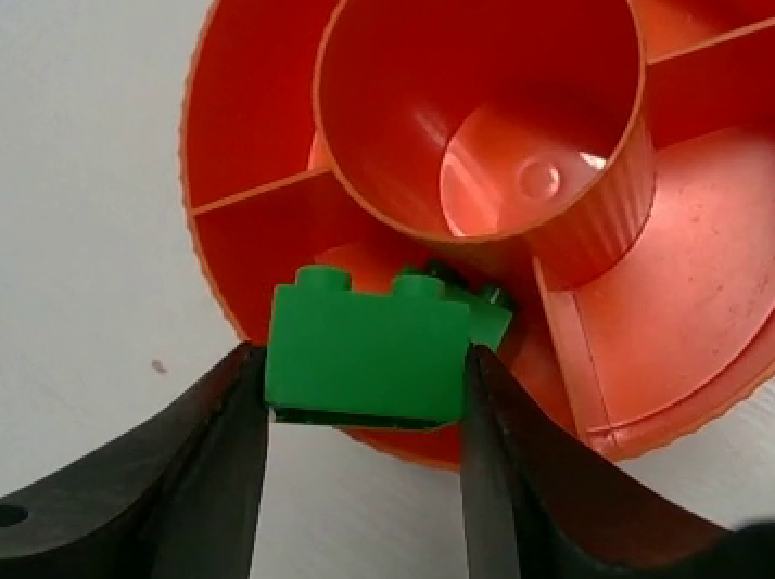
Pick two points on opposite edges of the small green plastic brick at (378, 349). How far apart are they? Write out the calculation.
Actual span ≈ 3.0 cm
Endpoints: (270, 340), (463, 356)
Span in pixels = √((463 - 270)² + (356 - 340)²) = 194 px
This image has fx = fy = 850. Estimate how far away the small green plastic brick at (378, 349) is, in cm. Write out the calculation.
Distance from the camera = focal length · actual span / span in pixels = 850 · 3.0 / 194 = 13.1 cm
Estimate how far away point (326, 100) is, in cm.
16.4
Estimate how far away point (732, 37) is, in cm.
16.4
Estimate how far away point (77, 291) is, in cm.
31.4
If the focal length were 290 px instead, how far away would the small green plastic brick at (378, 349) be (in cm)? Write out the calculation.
Distance from the camera = focal length · actual span / span in pixels = 290 · 3.0 / 194 = 4.5 cm
